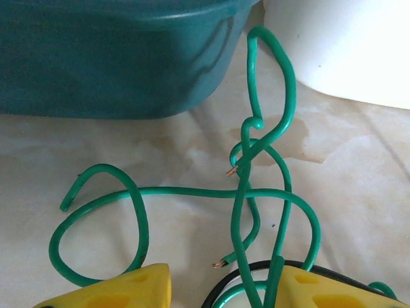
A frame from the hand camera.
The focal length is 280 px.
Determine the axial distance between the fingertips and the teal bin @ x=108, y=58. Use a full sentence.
In the gripper's forward direction, the gap from the tips to the teal bin @ x=108, y=58 measures 1.8 centimeters.
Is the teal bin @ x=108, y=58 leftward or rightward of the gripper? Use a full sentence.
To reach the teal bin @ x=108, y=58, the hand has to go left.
